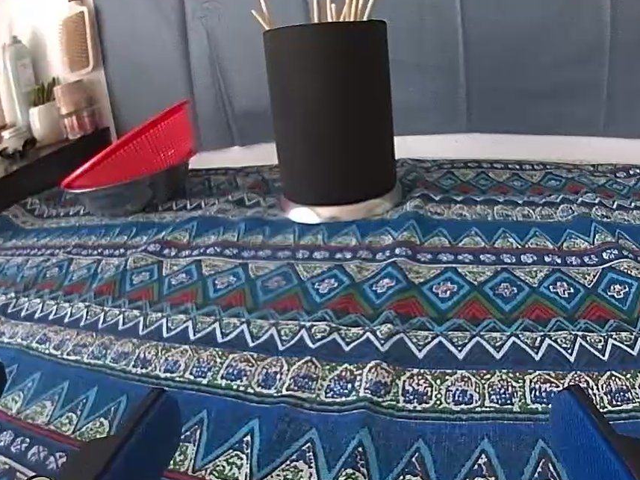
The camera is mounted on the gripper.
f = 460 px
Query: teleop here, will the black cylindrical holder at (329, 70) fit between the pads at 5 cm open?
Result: no
